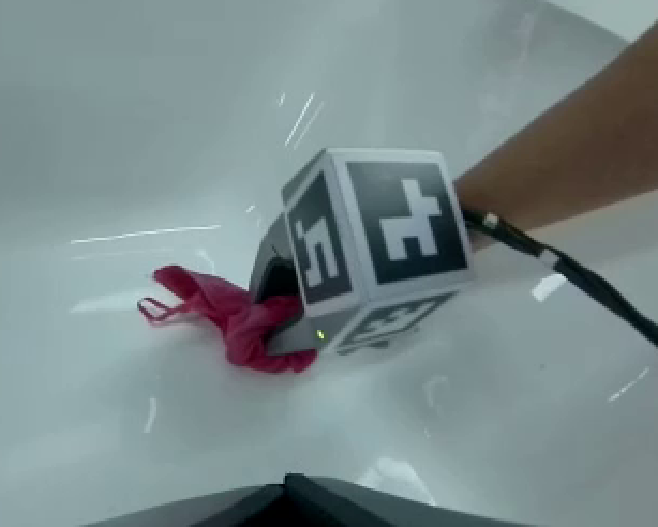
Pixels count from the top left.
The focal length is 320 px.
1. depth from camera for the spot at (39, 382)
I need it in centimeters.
17 cm.
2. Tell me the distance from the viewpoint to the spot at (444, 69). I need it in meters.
0.34 m.
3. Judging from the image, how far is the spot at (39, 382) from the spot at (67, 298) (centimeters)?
8 cm.
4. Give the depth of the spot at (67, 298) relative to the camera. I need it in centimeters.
22 cm.
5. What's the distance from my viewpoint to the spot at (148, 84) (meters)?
0.26 m.
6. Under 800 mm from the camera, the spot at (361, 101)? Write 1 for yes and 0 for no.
1
